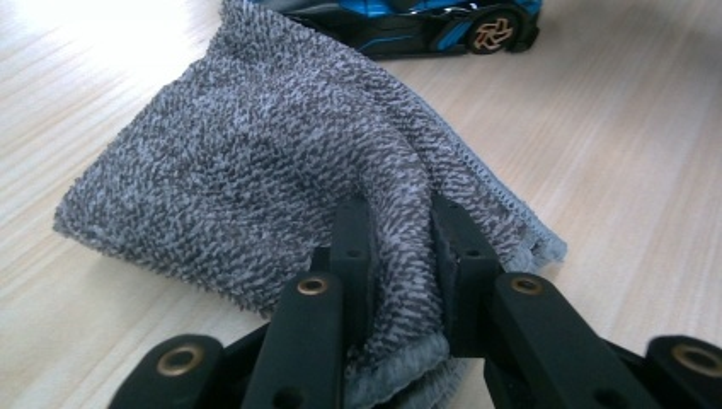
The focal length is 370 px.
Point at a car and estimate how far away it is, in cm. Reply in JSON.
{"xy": [387, 28], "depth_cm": 15.5}
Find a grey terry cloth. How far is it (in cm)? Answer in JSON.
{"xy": [286, 130], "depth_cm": 9.7}
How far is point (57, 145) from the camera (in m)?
0.15
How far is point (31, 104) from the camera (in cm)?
15.6
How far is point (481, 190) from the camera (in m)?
0.10
